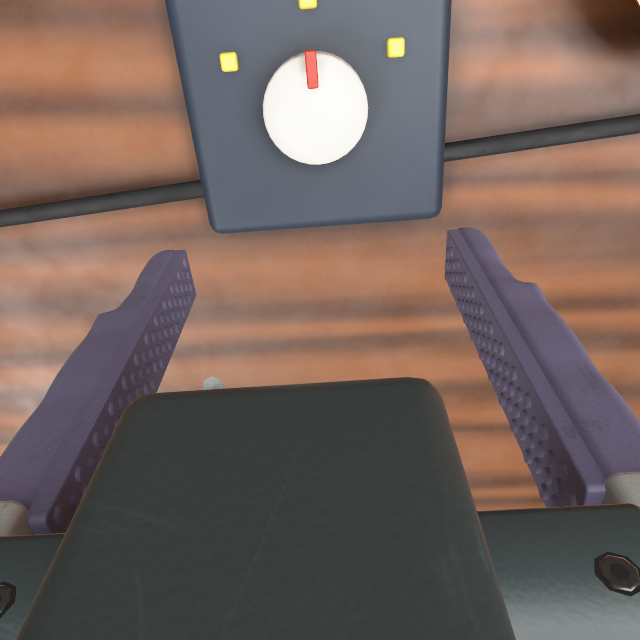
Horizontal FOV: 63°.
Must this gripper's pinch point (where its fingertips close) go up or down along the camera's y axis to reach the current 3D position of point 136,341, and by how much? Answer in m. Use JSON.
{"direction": "down", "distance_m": 0.023}

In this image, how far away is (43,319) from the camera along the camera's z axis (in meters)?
0.417

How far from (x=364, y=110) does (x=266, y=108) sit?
0.055 metres

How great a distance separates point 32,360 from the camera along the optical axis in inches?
17.25

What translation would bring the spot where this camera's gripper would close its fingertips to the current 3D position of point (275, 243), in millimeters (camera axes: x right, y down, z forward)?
(-31, -37, 213)

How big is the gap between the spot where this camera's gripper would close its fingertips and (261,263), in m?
0.227

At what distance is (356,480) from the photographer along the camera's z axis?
40 mm

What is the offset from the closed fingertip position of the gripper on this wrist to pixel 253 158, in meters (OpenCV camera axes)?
(-0.041, -0.084, 0.163)

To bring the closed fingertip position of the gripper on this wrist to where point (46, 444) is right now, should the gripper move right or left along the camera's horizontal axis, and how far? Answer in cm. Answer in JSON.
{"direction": "left", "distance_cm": 4.7}

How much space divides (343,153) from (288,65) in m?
0.056

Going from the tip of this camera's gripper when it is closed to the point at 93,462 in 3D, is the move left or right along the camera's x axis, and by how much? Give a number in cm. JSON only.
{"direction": "left", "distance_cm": 4.0}

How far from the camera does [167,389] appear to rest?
1.490 feet

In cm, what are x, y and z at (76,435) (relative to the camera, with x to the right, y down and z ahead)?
(-4.4, 2.1, 9.5)

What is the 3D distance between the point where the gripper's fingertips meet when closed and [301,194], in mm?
187

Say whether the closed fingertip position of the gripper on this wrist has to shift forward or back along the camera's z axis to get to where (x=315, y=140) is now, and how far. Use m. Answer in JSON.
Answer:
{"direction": "forward", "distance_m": 0.132}

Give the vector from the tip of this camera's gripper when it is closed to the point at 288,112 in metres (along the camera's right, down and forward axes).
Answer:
(-0.017, -0.097, 0.124)

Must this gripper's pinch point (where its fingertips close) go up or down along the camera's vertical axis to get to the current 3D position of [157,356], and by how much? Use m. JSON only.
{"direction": "down", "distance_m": 0.027}

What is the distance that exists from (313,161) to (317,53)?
2.25 inches

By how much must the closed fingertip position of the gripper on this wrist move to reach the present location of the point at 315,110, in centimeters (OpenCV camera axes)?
(-0.2, -9.8, 12.3)

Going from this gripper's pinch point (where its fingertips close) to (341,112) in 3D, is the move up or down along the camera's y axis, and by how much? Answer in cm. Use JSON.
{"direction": "up", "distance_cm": 9.7}
